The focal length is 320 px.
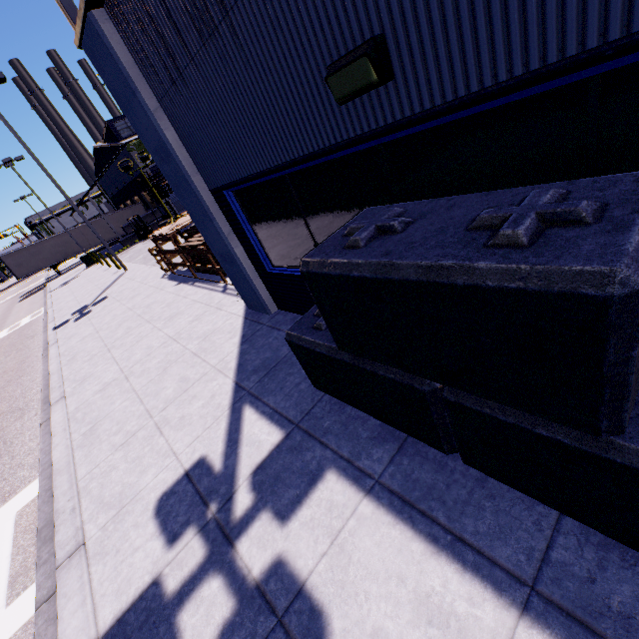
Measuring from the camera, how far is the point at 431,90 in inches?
86.4

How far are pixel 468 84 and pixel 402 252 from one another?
3.93 feet

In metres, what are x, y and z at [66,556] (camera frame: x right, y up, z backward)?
(-2.90, -2.72, -3.66)

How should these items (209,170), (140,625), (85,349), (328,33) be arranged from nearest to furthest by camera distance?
(328,33)
(140,625)
(209,170)
(85,349)

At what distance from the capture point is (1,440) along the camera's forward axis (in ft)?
25.0

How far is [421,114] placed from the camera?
2.34m

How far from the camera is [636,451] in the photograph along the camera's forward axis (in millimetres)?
1532

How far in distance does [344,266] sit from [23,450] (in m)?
8.53

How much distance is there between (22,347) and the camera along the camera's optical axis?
14.9 m

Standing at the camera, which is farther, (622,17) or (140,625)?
(140,625)

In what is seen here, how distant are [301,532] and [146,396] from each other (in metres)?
4.36

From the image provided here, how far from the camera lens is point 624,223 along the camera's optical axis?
4.26 feet

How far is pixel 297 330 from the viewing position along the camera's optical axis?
366cm

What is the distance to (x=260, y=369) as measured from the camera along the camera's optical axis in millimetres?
5121

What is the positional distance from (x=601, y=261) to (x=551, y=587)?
2063 mm

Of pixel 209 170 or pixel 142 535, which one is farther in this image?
pixel 209 170

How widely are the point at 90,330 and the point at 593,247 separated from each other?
13.7 metres

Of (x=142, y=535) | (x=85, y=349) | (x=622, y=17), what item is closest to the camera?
(x=622, y=17)

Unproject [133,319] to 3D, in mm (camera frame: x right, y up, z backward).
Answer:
(-6033, 16, -10352)

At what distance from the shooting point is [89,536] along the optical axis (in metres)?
3.79

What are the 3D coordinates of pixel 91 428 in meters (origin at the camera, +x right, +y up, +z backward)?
(-4.14, -1.99, -5.80)

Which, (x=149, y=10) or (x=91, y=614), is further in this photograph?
(x=149, y=10)

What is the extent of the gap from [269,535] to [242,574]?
347mm
